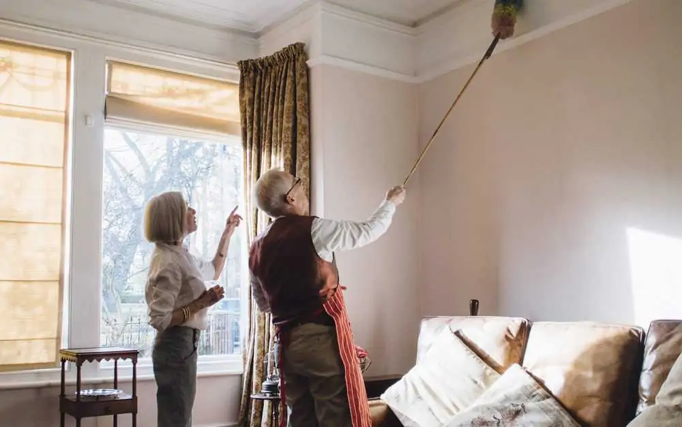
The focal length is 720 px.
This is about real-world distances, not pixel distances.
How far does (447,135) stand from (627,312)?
5.27 feet

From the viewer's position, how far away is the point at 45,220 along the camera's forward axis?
3.96 m

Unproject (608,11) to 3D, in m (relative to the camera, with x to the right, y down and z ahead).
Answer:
(1.31, -1.00, 3.56)

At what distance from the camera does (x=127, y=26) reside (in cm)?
434

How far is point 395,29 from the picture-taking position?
4656 mm

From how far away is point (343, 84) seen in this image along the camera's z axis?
174 inches

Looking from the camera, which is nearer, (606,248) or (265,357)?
(606,248)

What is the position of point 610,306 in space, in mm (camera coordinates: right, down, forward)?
(1283, 442, 3447)

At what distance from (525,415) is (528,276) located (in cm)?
114

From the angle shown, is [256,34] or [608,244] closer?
[608,244]

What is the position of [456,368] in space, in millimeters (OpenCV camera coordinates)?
(532, 712, 3326)

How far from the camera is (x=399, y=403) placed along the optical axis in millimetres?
3350

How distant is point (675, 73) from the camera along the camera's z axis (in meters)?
3.23

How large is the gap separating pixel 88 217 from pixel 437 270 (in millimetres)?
2093

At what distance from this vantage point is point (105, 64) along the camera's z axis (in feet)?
13.9

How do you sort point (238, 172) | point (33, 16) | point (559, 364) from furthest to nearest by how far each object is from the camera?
point (238, 172) > point (33, 16) > point (559, 364)

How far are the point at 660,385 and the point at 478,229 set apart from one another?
1694mm

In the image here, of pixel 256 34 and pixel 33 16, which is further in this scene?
pixel 256 34

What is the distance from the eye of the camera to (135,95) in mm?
4352

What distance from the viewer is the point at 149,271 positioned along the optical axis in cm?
296

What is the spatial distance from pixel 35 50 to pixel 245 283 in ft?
6.08

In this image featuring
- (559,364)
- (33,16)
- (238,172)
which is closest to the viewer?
(559,364)

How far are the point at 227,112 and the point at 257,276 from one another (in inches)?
82.0
